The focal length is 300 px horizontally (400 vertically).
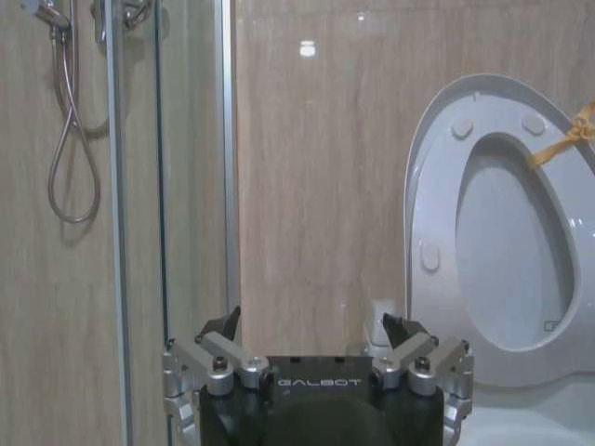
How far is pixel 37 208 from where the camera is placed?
92.6 cm

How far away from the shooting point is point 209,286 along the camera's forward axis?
776mm

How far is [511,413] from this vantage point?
50.3cm

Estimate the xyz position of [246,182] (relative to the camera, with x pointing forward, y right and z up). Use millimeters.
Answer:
(867, -149, 100)

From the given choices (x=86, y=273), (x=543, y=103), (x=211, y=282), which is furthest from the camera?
(x=86, y=273)

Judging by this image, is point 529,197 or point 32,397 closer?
point 529,197

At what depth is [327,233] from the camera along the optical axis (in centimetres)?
85.4

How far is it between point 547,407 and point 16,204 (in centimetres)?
138.0

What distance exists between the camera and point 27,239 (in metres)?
0.930

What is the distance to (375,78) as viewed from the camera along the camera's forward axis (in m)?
0.854

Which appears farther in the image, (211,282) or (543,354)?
(211,282)

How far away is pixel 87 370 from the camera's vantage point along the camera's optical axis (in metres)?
0.926

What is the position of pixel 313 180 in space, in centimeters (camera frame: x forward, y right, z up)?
(86.0, 4.3, 10.3)

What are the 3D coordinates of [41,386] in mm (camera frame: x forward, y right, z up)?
(933, -796, -367)

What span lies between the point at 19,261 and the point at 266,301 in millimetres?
779

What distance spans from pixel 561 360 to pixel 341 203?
20.77 inches

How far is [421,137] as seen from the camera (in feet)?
1.958

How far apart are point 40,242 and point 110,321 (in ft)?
0.945

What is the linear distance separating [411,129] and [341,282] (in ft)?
1.253

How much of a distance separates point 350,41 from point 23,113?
1002 mm

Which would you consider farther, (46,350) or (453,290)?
(46,350)

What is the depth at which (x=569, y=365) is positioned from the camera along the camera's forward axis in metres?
0.477

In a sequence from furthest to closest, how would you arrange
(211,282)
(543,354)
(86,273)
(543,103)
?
(86,273) > (211,282) > (543,103) > (543,354)
